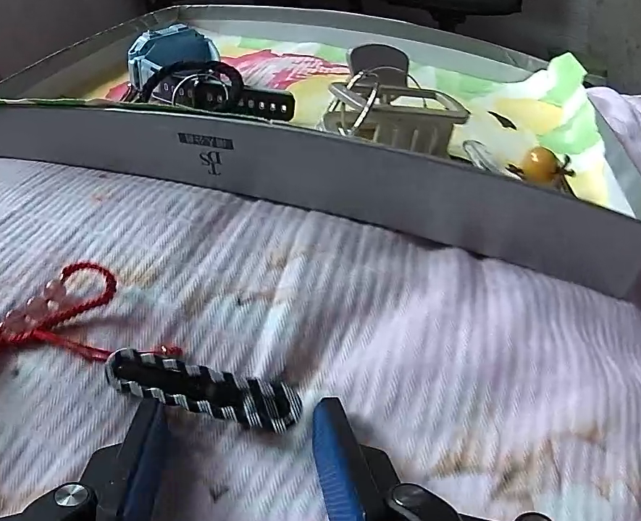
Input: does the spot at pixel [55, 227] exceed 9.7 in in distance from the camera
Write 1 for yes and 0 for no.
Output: 0
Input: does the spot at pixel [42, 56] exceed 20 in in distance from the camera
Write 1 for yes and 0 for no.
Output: 1
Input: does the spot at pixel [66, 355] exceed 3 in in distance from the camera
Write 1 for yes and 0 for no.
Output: 1
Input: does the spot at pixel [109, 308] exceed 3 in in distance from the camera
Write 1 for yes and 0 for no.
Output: 1
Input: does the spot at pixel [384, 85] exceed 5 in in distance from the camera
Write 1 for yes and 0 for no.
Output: 1
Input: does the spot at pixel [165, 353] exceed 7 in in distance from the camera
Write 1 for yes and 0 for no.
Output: 0
